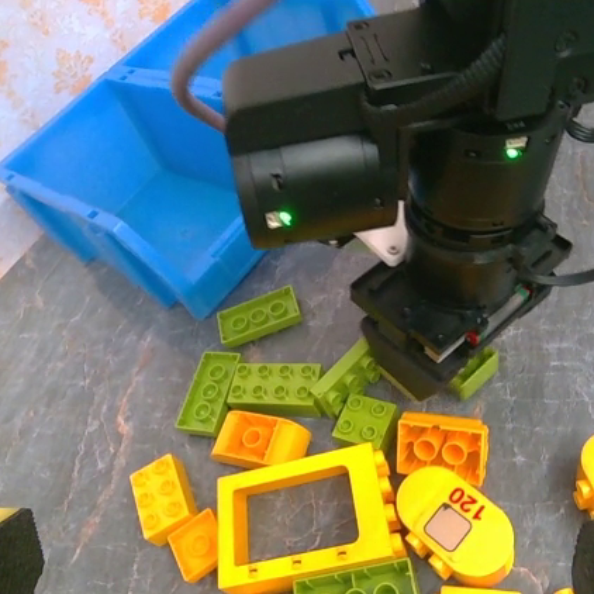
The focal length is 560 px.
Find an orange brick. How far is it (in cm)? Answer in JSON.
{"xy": [192, 541], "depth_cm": 33.6}
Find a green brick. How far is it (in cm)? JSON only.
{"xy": [273, 311], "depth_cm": 43.1}
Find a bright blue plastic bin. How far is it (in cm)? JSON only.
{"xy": [124, 178], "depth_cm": 58.2}
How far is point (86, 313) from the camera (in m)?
0.513
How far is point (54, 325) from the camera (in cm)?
51.7
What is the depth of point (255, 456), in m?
0.357
